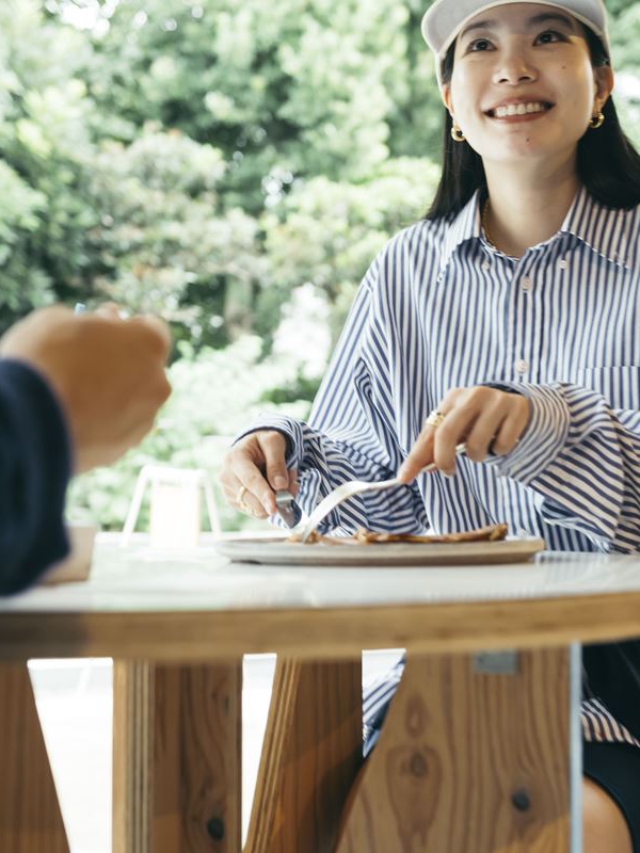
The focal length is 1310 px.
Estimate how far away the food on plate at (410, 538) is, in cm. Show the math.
Opposite edges: (289, 538), (507, 533)
Actual size ≈ 17.3 cm
Apparent size = sqrt((507 - 289)^2 + (538 - 533)^2) = 218 px
Depth = focal length * actual size / apparent size = 1310 * 17.3 / 218 = 104.0 cm
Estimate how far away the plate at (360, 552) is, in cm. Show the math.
Opposite edges: (220, 552), (542, 552)
Actual size ≈ 23.9 cm
Apparent size = 542 - 220 = 322 px
Depth = focal length * actual size / apparent size = 1310 * 23.9 / 322 = 97.2 cm
